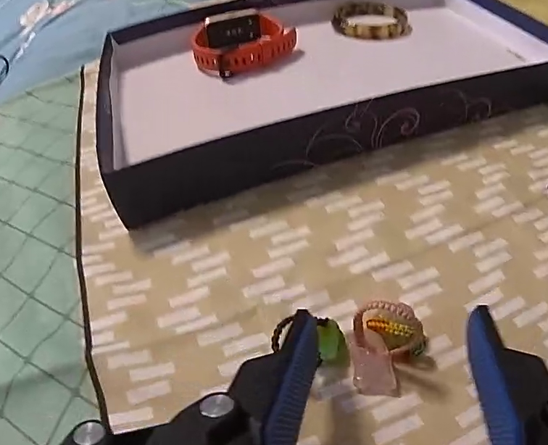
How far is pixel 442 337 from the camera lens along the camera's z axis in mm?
142

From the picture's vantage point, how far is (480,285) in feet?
0.504

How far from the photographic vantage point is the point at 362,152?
21.4 centimetres

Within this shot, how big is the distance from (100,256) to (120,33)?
0.198m

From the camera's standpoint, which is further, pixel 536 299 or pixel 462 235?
pixel 462 235

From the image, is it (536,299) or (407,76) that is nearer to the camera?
(536,299)

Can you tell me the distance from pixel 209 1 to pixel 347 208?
49.5 cm

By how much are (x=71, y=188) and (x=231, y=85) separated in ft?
0.387

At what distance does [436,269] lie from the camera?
0.532 feet

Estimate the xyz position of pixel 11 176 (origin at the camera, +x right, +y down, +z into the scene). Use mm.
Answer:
(-166, -25, 241)

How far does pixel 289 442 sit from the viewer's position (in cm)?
8.5

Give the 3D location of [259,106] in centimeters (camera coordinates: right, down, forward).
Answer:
(-1.0, -6.6, 25.4)

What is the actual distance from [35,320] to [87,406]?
49 millimetres

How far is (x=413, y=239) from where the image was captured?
0.571 feet

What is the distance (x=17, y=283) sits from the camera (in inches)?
7.14

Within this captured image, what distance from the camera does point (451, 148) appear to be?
212 mm

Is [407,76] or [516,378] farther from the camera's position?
[407,76]
